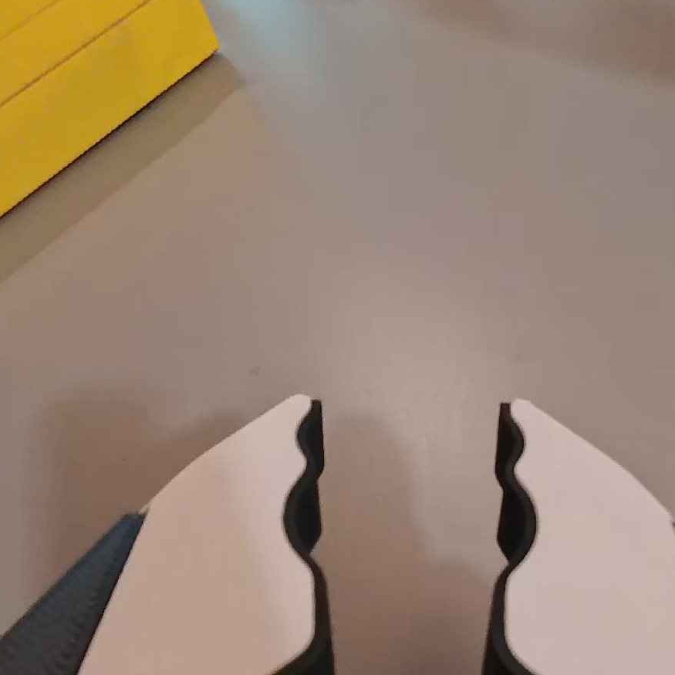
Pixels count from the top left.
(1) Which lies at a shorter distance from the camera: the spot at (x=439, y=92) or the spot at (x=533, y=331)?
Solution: spot at (x=533, y=331)
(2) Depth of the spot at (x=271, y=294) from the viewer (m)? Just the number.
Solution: 0.300
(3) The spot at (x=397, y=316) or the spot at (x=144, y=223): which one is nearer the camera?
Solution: spot at (x=397, y=316)
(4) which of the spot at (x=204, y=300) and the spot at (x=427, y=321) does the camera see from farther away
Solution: spot at (x=204, y=300)
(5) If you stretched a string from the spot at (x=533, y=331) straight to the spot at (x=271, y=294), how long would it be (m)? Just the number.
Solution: 0.127
